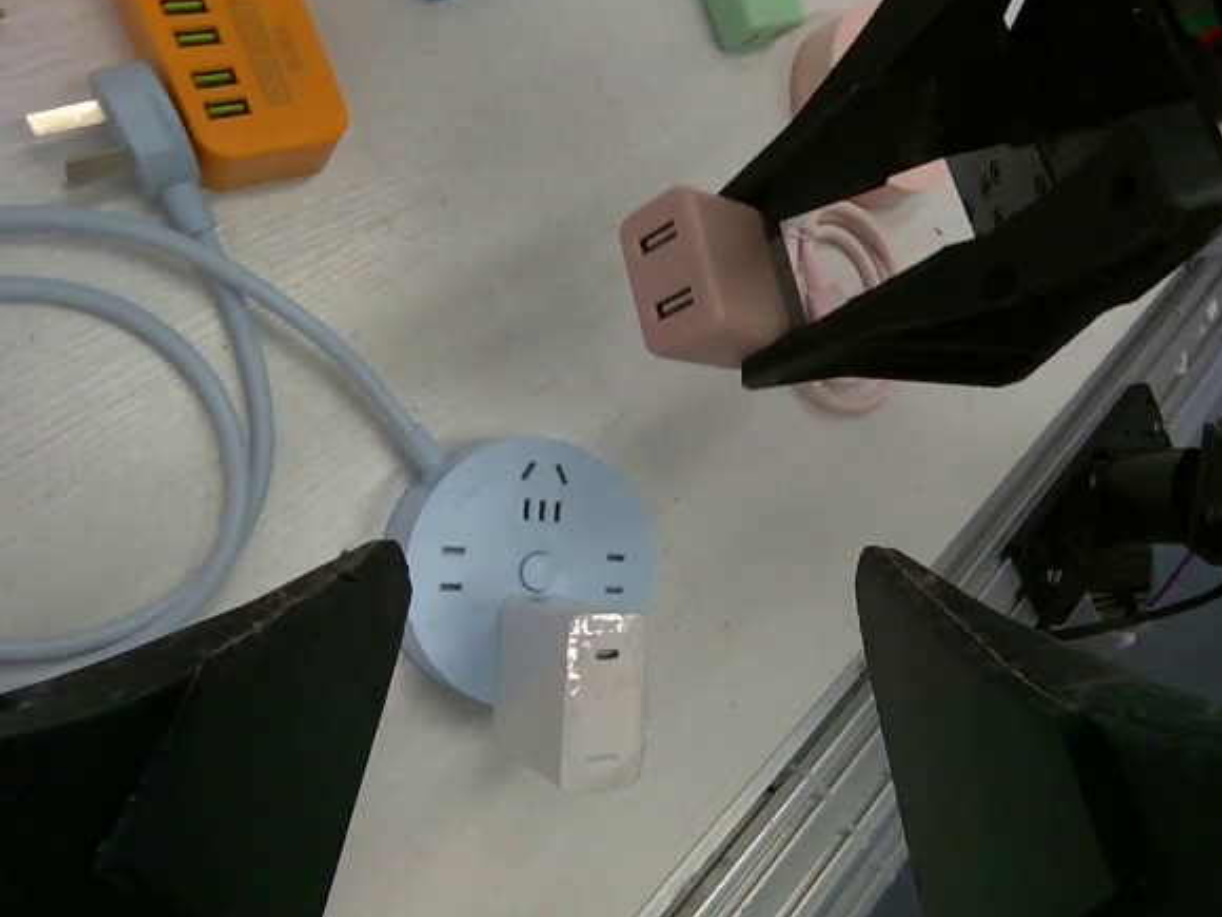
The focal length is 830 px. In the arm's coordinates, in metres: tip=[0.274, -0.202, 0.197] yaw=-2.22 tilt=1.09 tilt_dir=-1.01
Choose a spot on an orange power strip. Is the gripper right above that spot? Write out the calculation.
Orange power strip: at (226, 32)
Going straight down, the gripper lands at: (365, 556)
Gap right in the picture ≈ -0.057 m
Gap up in the picture ≈ 0.161 m
Picture right, in the arm's axes = (cos(yaw), sin(yaw)) = (cos(-2.22), sin(-2.22)) = (-0.605, -0.797)
Picture up, in the arm's axes = (-sin(yaw), cos(yaw)) = (0.797, -0.605)
Move = gap right × picture right + gap up × picture up = -0.057 × (-0.605, -0.797) + 0.161 × (0.797, -0.605) = (0.163, -0.052) m
Goal = tip + move = (0.274, -0.202) + (0.163, -0.052) = (0.437, -0.254) m
Length of the move = √(0.163² + (-0.052)²) = 0.171 m
Lined up (within 0.02 m)? 0.171 ≥ 0.02, so no
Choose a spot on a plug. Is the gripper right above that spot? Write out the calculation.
Plug: at (696, 247)
Going straight down, the gripper lands at: (365, 556)
Gap right in the picture ≈ 0.039 m
Gap up in the picture ≈ 0.076 m
Picture right, in the arm's axes = (cos(yaw), sin(yaw)) = (cos(-2.22), sin(-2.22)) = (-0.605, -0.797)
Picture up, in the arm's axes = (-sin(yaw), cos(yaw)) = (0.797, -0.605)
Move = gap right × picture right + gap up × picture up = 0.039 × (-0.605, -0.797) + 0.076 × (0.797, -0.605) = (0.037, -0.077) m
Goal = tip + move = (0.274, -0.202) + (0.037, -0.077) = (0.311, -0.279) m
Length of the move = √(0.037² + (-0.077)²) = 0.085 m
Lined up (within 0.02 m)? 0.085 ≥ 0.02, so no
